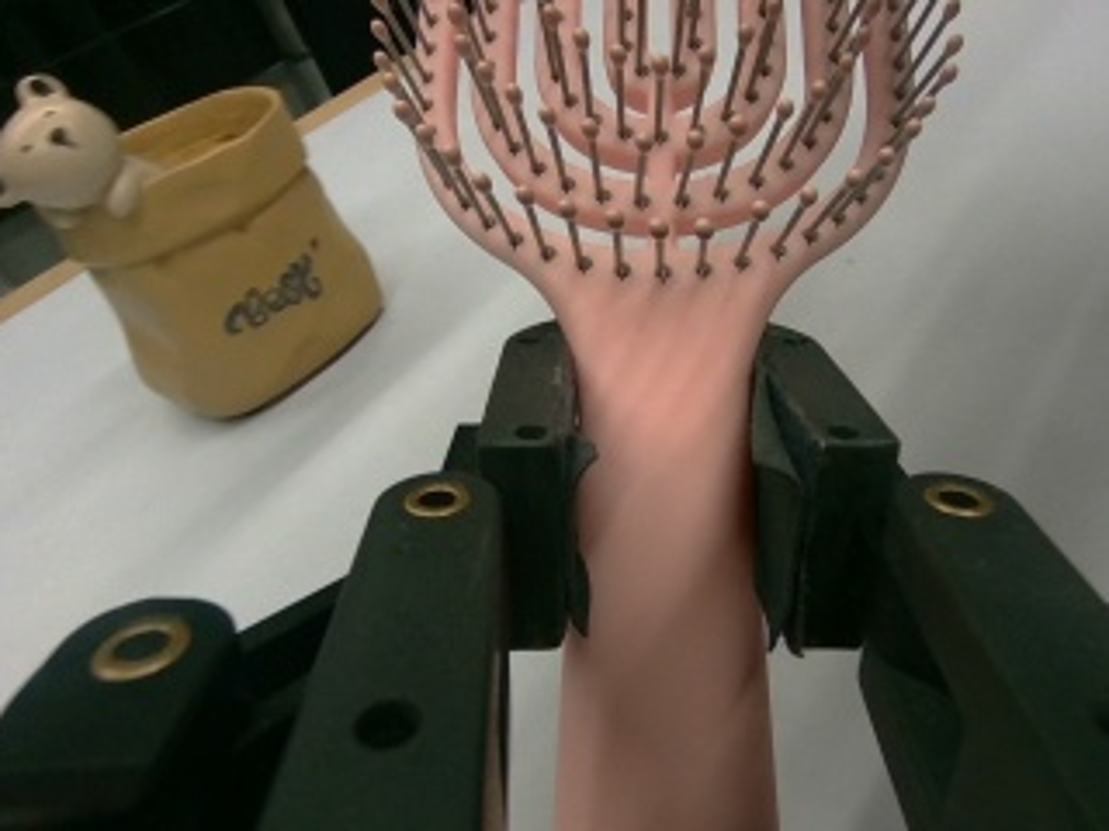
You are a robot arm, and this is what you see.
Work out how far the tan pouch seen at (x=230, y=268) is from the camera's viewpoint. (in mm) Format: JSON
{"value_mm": 220}

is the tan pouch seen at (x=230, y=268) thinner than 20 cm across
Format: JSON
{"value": true}

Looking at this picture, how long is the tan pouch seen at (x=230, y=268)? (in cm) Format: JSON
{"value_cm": 10.0}

